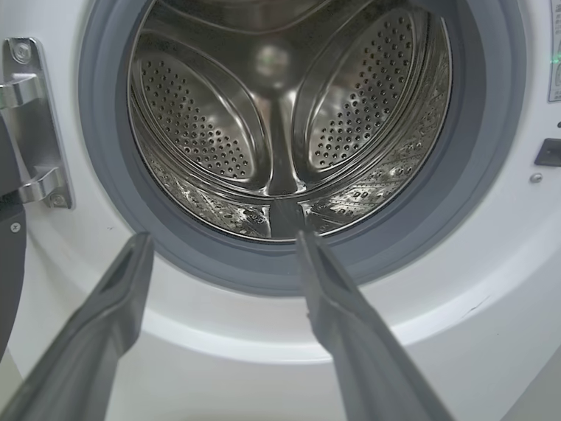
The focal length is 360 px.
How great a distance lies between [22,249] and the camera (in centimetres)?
26.8

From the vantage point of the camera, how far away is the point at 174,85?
641 mm

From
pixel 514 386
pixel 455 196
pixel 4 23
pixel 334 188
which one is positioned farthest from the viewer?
pixel 334 188

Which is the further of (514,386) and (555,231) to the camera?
(514,386)

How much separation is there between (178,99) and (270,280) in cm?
43.1

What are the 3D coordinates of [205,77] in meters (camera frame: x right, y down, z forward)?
(-0.132, -0.233, 0.633)

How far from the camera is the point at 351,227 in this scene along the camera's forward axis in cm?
43.3

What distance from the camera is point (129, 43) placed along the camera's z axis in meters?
0.26

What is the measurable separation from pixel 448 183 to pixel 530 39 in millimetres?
119

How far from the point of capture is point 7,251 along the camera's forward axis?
0.26m

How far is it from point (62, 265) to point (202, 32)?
0.44 meters

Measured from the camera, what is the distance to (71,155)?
11.72 inches

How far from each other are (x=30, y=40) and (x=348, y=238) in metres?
0.35

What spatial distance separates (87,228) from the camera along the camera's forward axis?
13.12 inches

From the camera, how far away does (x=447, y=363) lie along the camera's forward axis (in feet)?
1.36

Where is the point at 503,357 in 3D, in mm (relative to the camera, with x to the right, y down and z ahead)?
(238, 159, 416)

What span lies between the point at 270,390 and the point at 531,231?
0.32 m

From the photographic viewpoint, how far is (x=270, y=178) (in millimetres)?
746

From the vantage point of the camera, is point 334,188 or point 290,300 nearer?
point 290,300

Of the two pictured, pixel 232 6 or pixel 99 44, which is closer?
pixel 99 44

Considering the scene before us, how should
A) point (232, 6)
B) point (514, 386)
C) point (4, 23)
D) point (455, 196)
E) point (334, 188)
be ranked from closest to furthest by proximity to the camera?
point (4, 23)
point (455, 196)
point (514, 386)
point (232, 6)
point (334, 188)

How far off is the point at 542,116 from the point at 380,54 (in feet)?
1.33

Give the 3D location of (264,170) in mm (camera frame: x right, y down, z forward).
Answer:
(-34, -79, 737)
